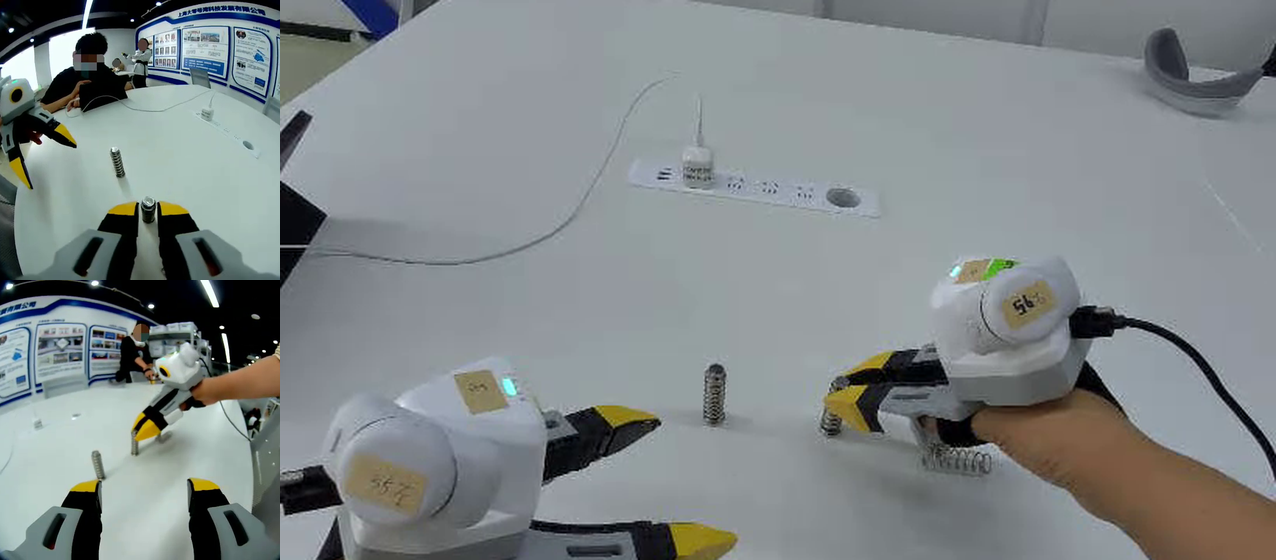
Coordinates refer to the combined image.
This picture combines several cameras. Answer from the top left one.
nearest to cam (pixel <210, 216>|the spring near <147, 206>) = the spring near <147, 206>
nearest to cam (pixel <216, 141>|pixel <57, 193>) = pixel <57, 193>
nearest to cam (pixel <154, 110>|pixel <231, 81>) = pixel <154, 110>
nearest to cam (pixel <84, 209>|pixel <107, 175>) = pixel <84, 209>
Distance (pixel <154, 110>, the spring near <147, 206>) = 36.6cm
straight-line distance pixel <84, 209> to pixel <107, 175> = 7.4cm
